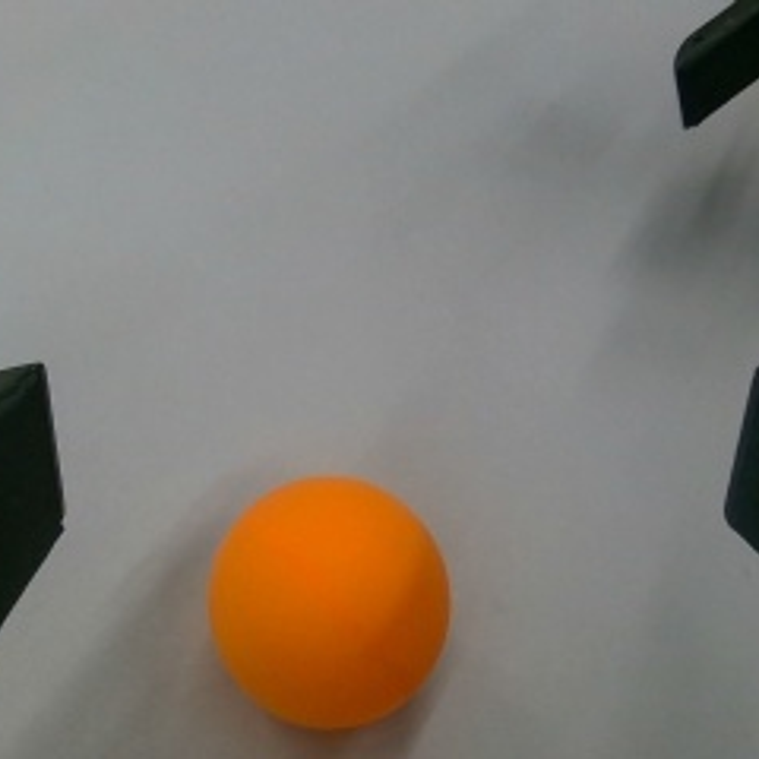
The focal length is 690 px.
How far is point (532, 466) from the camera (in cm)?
16.5
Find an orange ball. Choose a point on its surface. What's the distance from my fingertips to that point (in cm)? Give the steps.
Where the fingertips would meet: pixel (381, 392), depth: about 11.2 cm
Orange ball: pixel (330, 580), depth: about 10.1 cm
Ahead = object depth - fingertip depth = 10.1 - 11.2 = -1.1 cm
Right of the fingertips: about -0.8 cm
Down from the fingertips: about 2.7 cm
Distance = sqrt(ahead^2 + right^2 + down^2) = sqrt((-1.1)^2 + (-0.8)^2 + 2.7^2) = 3.0 cm
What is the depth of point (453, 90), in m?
0.264
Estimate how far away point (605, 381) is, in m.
0.185
